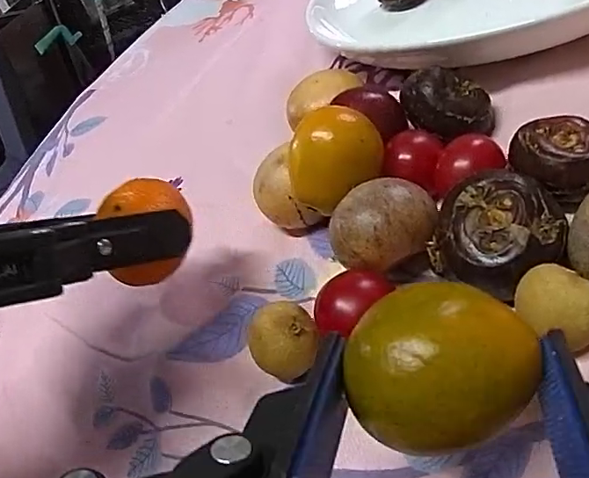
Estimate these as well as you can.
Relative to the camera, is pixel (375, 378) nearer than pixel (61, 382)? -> yep
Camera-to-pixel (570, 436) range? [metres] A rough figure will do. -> 0.08 m
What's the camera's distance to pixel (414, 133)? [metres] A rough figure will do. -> 0.22 m
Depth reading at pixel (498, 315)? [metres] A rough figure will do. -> 0.11 m
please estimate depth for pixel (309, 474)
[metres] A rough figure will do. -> 0.08 m
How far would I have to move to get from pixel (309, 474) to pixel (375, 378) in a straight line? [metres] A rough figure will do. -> 0.03 m
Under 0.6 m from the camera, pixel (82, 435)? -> yep
